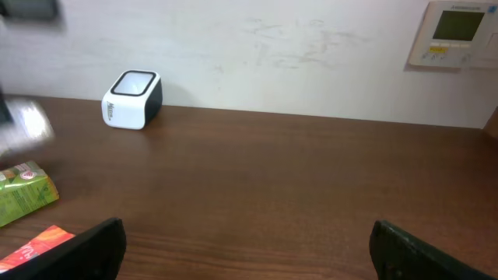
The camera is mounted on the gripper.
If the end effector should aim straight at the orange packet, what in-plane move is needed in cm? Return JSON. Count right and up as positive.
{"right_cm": -19.2, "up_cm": -12.2}

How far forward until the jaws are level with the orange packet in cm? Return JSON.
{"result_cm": 11.3}

